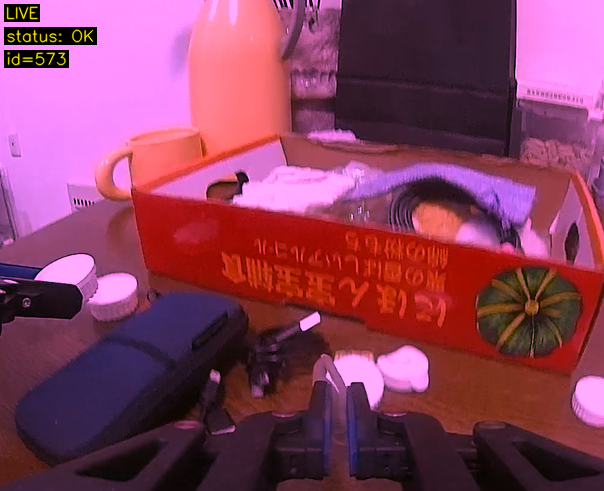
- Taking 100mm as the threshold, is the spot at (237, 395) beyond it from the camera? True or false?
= true
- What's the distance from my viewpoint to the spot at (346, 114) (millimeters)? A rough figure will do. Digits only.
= 659
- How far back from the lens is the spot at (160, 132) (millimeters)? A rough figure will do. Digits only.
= 575
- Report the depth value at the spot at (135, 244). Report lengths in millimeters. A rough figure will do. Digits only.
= 416
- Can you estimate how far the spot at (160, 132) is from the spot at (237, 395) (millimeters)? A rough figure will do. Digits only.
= 450
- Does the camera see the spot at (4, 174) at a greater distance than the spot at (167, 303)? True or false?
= true
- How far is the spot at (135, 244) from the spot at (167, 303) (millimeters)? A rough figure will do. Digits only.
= 182
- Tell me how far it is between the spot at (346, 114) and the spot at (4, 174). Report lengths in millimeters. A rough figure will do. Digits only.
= 1550
